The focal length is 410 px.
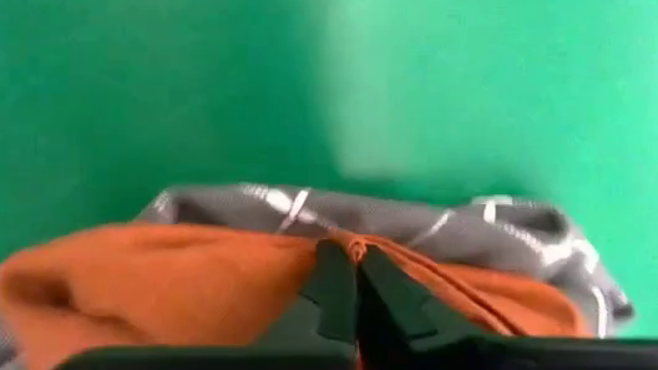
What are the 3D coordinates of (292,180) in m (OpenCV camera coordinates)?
(-0.010, -0.001, 0.114)

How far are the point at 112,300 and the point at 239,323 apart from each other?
3.0 cm

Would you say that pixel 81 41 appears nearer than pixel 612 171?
Yes

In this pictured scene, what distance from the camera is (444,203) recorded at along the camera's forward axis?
0.128 meters

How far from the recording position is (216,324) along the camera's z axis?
0.303 feet

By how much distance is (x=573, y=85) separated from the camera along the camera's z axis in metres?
0.117

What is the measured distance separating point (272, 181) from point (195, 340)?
1.79 inches

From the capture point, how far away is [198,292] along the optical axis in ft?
0.306

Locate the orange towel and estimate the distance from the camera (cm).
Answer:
[246, 277], 9.6 cm

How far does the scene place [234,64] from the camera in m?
0.097

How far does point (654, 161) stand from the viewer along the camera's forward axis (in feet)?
0.451

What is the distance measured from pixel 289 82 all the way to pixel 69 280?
71mm

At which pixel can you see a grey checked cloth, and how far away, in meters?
[433, 226], 0.114 meters

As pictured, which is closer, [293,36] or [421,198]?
[293,36]

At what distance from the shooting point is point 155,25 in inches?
3.53

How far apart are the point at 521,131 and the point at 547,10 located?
3.3 cm

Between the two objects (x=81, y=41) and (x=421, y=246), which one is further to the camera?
(x=421, y=246)

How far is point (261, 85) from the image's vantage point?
101 mm

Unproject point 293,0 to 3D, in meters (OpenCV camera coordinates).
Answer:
(-0.008, -0.042, 0.093)
